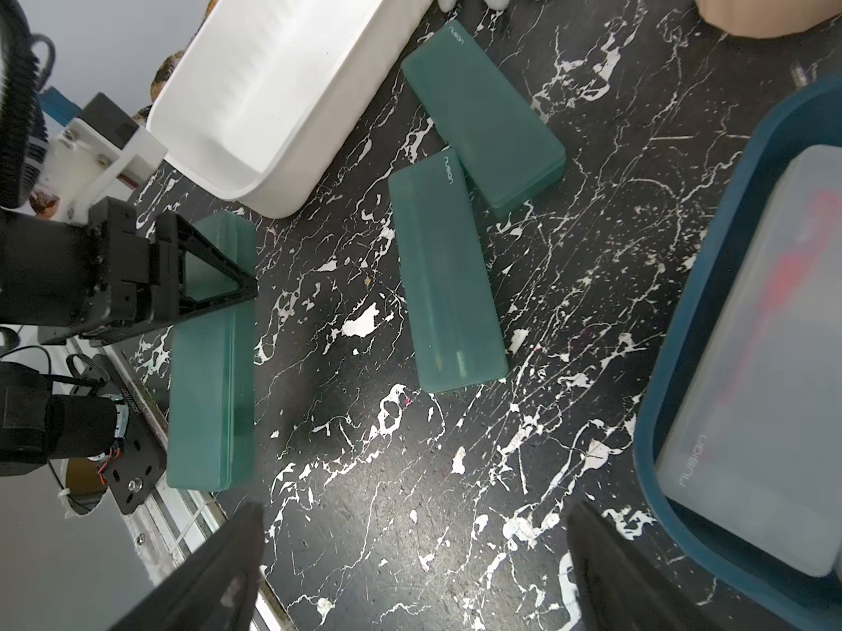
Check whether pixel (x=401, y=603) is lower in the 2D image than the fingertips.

yes

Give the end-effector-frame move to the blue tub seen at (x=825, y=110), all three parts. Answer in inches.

right 8.4 in / up 3.8 in / forward 6.0 in

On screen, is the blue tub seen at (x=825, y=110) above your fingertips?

yes

